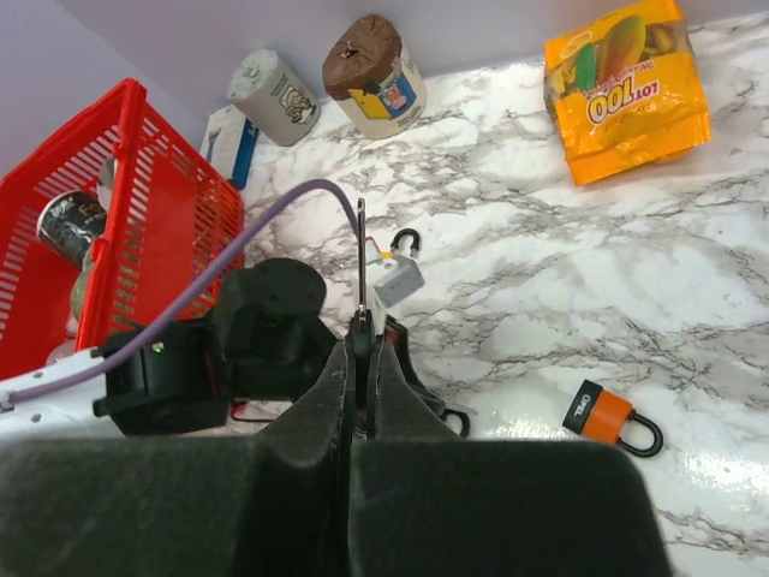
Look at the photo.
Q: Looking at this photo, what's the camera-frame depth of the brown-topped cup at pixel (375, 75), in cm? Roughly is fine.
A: 60cm
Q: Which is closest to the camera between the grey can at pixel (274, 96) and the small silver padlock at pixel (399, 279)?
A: The small silver padlock
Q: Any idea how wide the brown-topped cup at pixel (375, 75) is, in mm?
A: 146mm
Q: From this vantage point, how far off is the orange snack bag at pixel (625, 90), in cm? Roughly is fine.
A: 44cm
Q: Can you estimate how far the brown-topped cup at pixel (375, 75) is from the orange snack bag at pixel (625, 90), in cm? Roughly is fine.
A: 30cm
